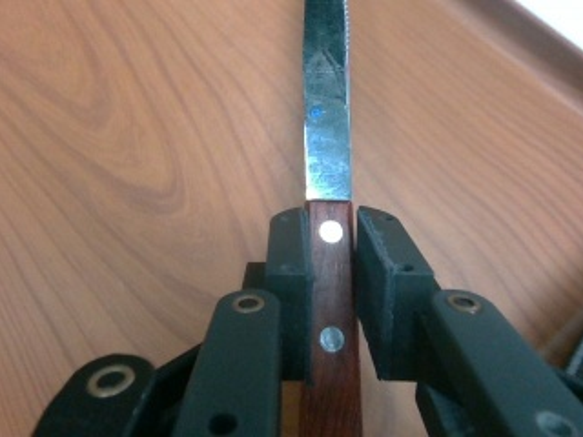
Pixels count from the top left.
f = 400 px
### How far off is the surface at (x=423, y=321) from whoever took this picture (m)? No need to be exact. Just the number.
0.07

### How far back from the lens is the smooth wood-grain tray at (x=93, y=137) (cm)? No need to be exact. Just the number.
15

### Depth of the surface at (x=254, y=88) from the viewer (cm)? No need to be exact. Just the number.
15

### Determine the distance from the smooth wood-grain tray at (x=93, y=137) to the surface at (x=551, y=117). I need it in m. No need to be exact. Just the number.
0.17

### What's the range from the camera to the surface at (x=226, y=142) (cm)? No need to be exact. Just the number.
15

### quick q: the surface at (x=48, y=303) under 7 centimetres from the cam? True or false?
false

